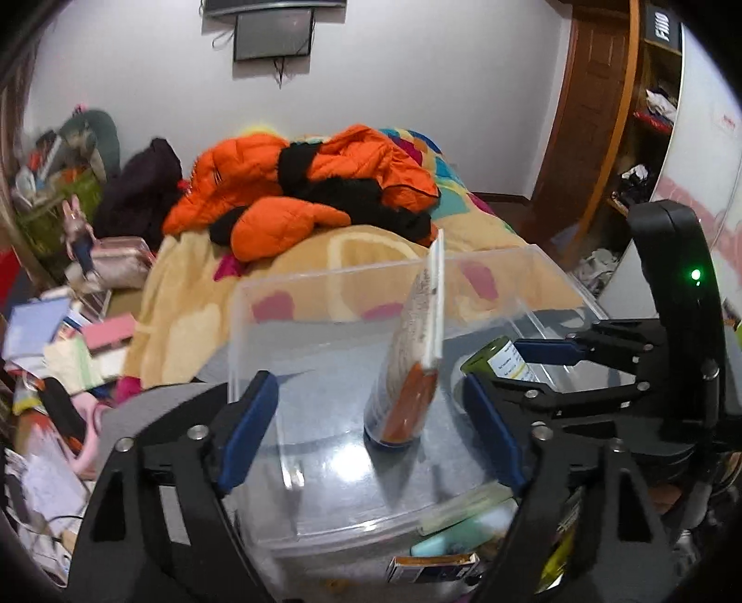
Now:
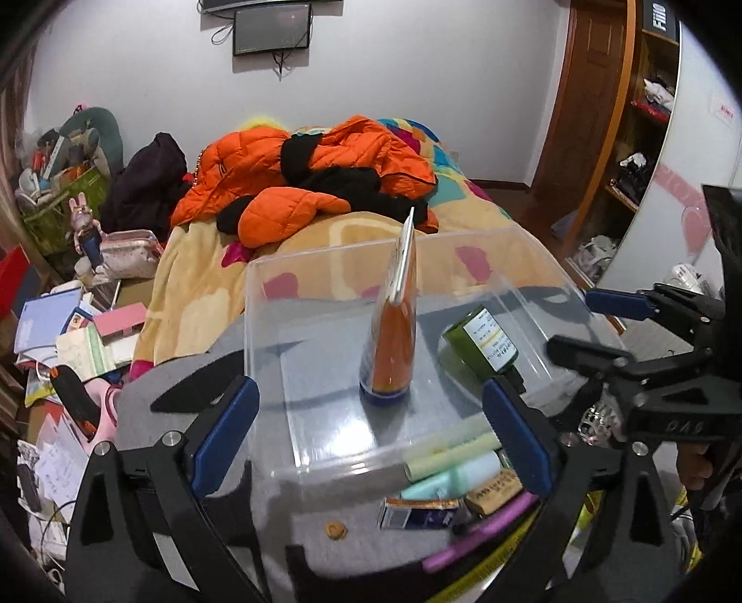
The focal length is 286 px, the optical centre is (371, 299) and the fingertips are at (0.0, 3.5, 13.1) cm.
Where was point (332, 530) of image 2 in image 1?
[334, 587]
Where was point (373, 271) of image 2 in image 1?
[376, 291]
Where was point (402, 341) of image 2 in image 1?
[421, 387]
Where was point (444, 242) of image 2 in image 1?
[450, 260]
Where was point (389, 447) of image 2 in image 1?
[401, 511]
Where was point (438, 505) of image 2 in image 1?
[453, 562]
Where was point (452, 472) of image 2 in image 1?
[469, 526]
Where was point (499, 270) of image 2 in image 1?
[512, 292]
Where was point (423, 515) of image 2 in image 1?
[436, 570]
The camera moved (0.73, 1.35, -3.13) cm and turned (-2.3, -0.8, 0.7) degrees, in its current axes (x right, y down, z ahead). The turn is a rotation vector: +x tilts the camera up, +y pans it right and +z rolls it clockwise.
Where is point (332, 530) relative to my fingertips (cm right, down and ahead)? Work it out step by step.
In image 1: (334, 587)
Lens distortion: too large to triangulate
Depth by eye ≈ 13.8 cm
Right of the camera ≈ -2.5 cm
Down from the camera ≈ 14.8 cm
Offset = (right, down, depth) − fingertips = (-2.5, 14.8, 13.8) − (0.0, 3.5, 13.1) = (-2.5, 11.3, 0.7) cm
If I closed now, would that point be between the fingertips? no
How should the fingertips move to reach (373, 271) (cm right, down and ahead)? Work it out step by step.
In image 1: (376, 291)
Lens distortion: small
Without the rotation = (376, 291) rotated by (2.3, 0.8, -0.7) degrees = (380, 279)
Disparity in y = 279 − 271 = 8 px, too small to triangulate
Depth by eye ≈ 24.6 cm
Right of the camera = (x − centre x) × depth / focal length = (373 − 371) × 24.6 / 286 = 0.2 cm
Down from the camera = (y − centre y) × depth / focal length = (271 − 299) × 24.6 / 286 = -2.4 cm
Offset = (right, down, depth) − fingertips = (0.2, -2.4, 24.6) − (0.0, 3.5, 13.1) = (0.2, -5.9, 11.5) cm
If I closed now, would that point be between the fingertips? no
